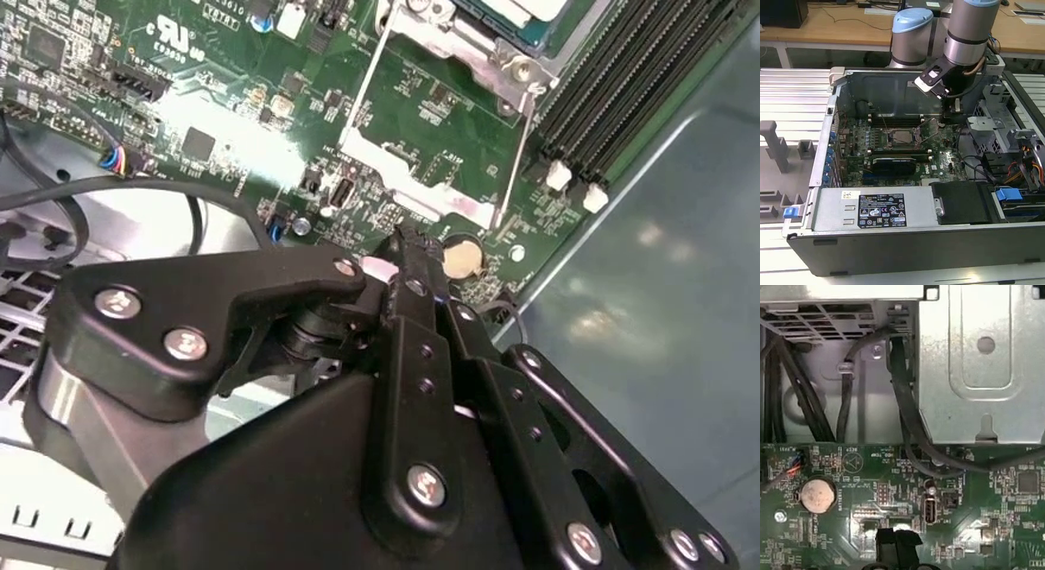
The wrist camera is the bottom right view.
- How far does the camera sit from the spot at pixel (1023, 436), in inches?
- 5.3 in
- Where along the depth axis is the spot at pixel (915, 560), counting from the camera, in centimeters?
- 13.0 cm
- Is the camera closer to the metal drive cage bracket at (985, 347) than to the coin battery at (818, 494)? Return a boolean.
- true
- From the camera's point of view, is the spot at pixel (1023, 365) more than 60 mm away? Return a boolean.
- true
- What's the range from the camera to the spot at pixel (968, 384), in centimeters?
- 13.4 cm
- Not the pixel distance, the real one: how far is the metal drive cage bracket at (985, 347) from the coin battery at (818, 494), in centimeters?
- 13.0 cm
